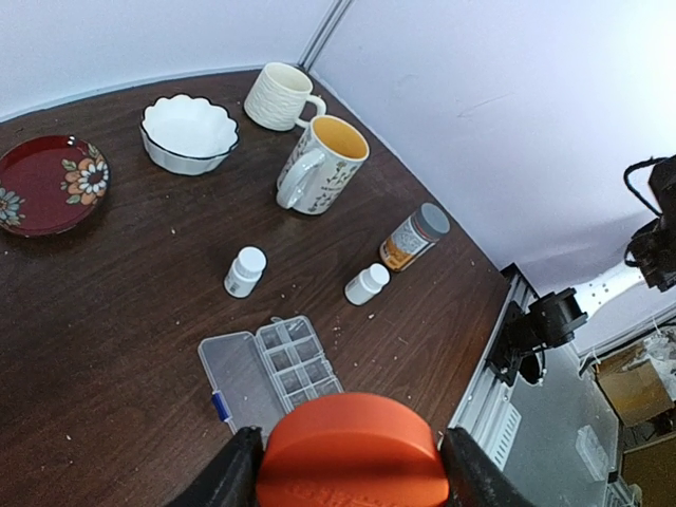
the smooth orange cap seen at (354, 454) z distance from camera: 7.6 centimeters
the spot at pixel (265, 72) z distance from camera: 51.1 centimeters
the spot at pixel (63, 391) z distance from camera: 23.4 centimeters
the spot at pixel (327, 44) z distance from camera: 77.1 centimeters
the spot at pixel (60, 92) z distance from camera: 37.6 centimeters
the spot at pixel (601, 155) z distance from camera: 55.3 centimeters
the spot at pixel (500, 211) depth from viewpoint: 72.9 centimeters
